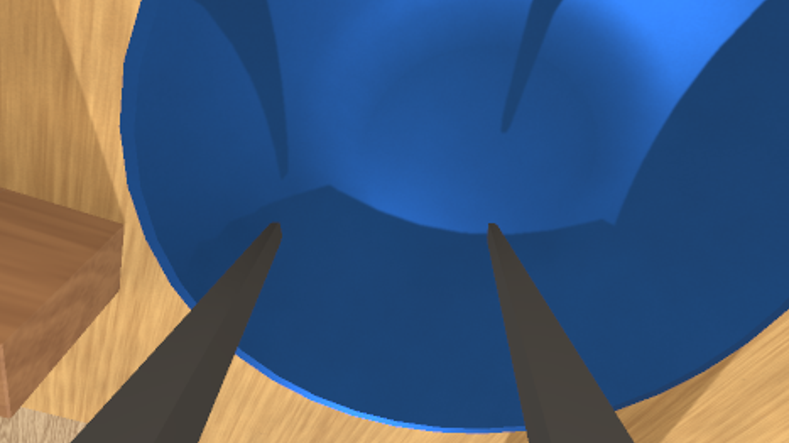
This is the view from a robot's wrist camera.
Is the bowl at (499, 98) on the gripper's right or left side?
right
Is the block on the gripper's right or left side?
left
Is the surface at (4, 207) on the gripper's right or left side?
left
